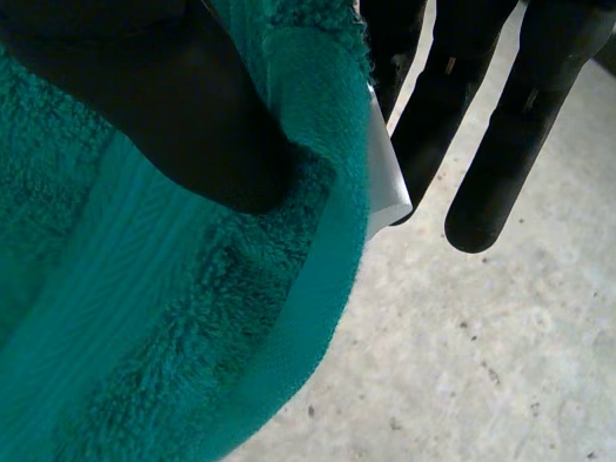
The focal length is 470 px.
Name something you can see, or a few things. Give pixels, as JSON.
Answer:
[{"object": "small white label", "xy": [387, 189]}]

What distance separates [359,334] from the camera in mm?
609

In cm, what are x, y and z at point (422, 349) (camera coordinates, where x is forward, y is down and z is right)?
(62.5, 16.3, 15.7)

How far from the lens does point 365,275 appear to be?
2.153 feet

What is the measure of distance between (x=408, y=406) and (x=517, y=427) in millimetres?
165

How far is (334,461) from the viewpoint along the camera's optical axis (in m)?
0.524

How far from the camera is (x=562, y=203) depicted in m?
0.860

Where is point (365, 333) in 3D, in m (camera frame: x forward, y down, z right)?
(0.613, 0.136, 0.076)

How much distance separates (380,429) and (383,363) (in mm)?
82

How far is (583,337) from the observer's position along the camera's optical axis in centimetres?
71.5

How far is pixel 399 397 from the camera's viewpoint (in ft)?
1.911

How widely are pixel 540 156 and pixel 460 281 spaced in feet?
1.284

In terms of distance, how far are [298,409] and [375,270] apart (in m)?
0.225

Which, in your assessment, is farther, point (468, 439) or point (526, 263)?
point (526, 263)

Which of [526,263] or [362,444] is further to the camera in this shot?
[526,263]

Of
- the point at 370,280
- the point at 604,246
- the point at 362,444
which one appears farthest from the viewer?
the point at 604,246

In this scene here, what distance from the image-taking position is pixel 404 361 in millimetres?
609

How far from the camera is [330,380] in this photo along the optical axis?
1.866ft
